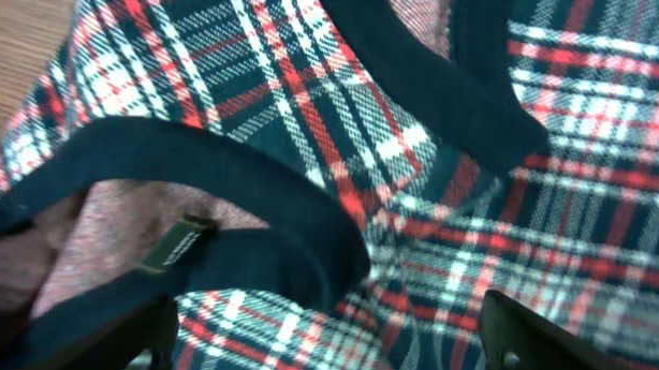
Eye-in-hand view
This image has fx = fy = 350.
Point (552, 132) appears at a camera distance of 135 millimetres.
Point (646, 17) appears at a camera distance of 124 millimetres.
Point (561, 219) appears at a camera distance of 139 millimetres.
Point (231, 349) appears at a camera distance of 167 millimetres.
Point (360, 280) appears at a camera distance of 154 millimetres.
Point (508, 8) appears at a camera distance of 130 millimetres.
